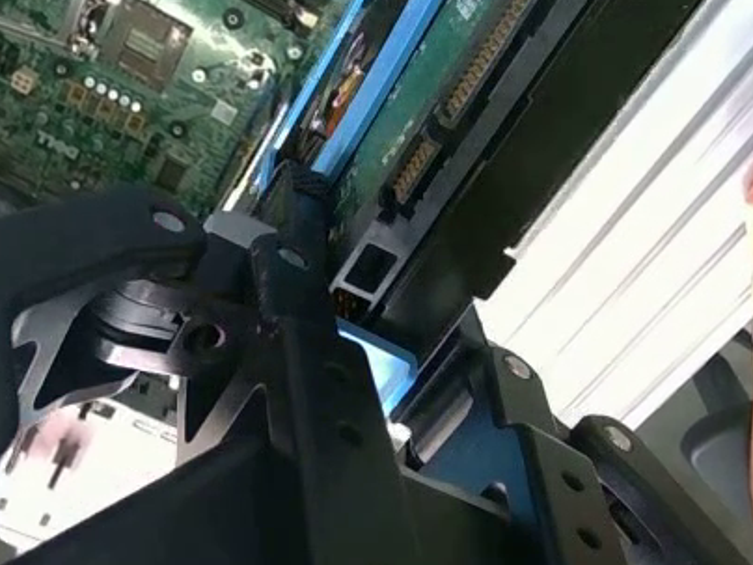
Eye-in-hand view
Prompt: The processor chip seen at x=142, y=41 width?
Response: 1.7 inches

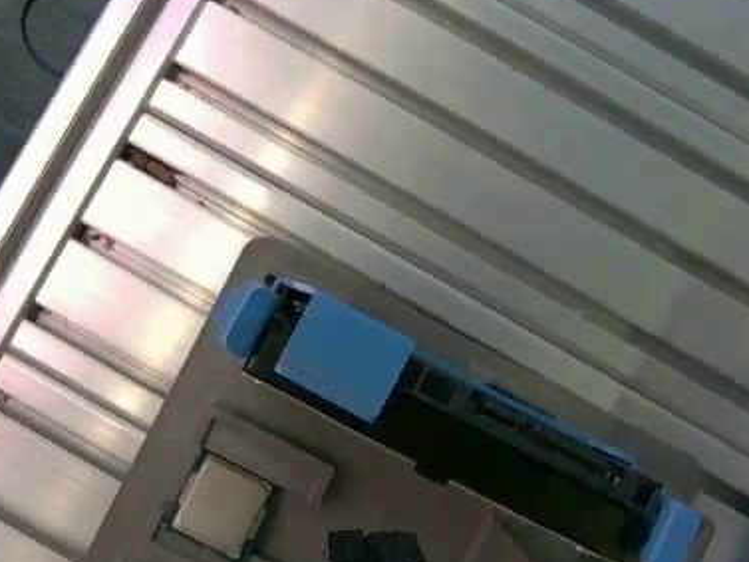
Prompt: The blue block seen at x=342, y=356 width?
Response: 1.0 inches

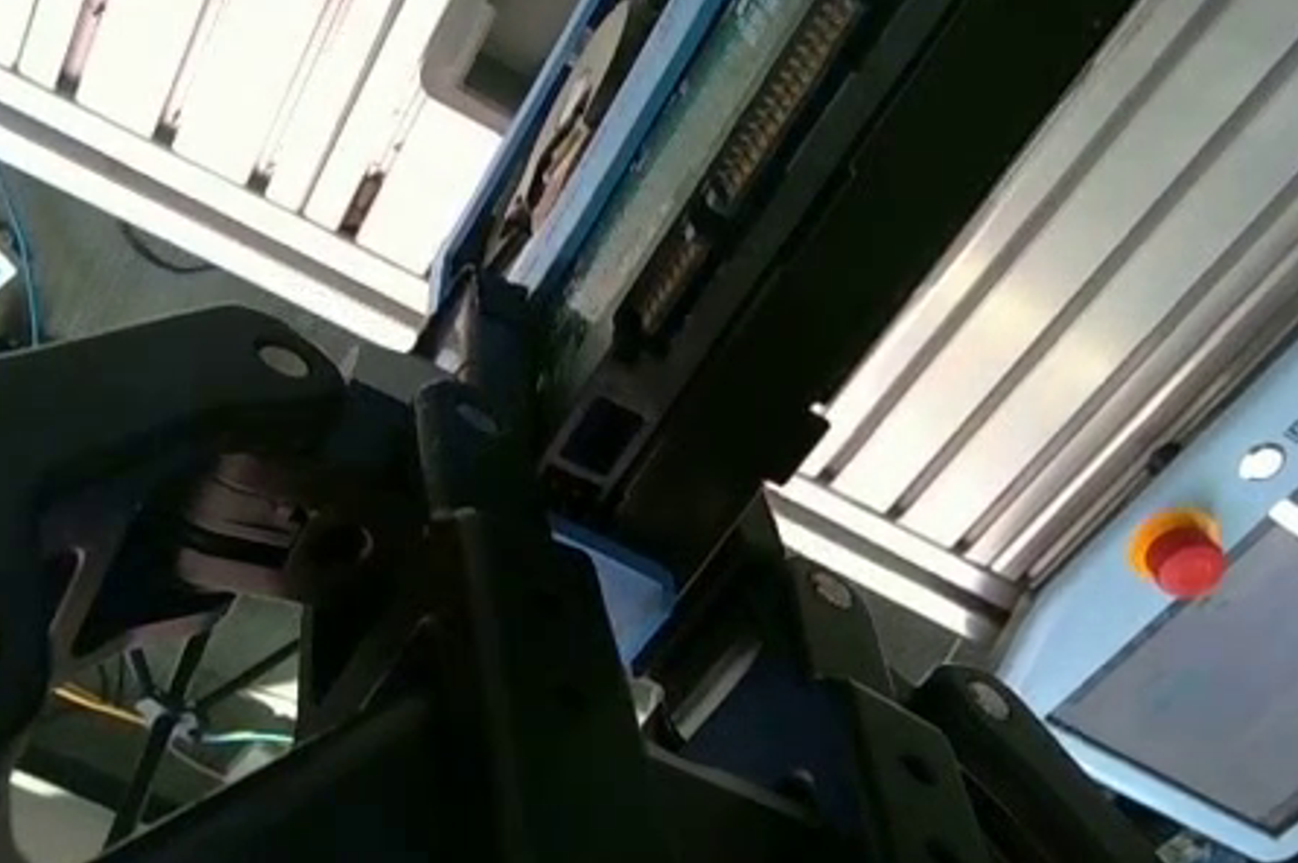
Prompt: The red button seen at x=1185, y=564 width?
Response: 1.2 inches

